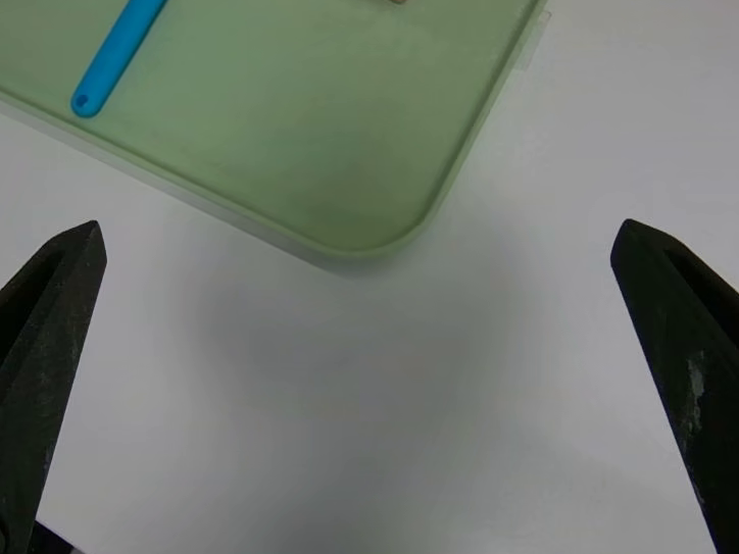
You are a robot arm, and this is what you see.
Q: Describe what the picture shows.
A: A pale green tray with a blue handle-like object in it sits on a whitish surface, with two dark gripper fingers at the sides of the view.
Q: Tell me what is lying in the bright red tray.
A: The tray is pale green, not red; a blue handle-like object lies in it.
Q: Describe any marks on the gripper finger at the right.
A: It has a pale, scuffed patch on its dark surface.
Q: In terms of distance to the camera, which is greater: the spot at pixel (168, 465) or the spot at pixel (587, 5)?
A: The spot at pixel (587, 5)
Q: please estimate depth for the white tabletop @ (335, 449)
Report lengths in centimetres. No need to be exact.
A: 25 cm
